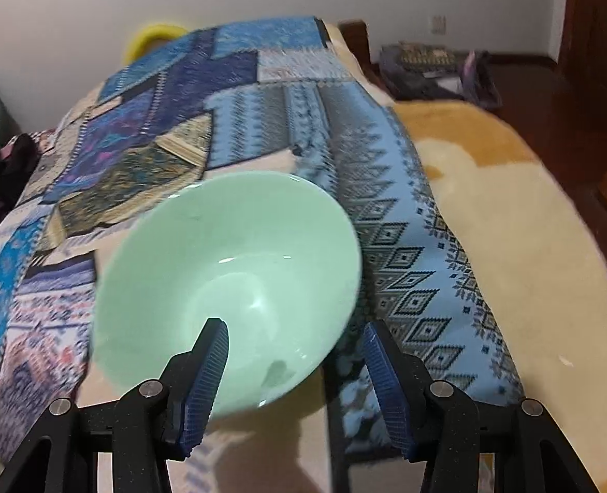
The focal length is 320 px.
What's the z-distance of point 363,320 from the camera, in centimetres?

15.4 centimetres, roughly.

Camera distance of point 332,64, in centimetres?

It's roughly 39.8 centimetres from the lens.

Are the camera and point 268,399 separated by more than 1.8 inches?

yes

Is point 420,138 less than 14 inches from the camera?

yes

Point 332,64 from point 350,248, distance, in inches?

Close to 14.3 inches.

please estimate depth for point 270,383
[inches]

I'd estimate 5.7 inches.

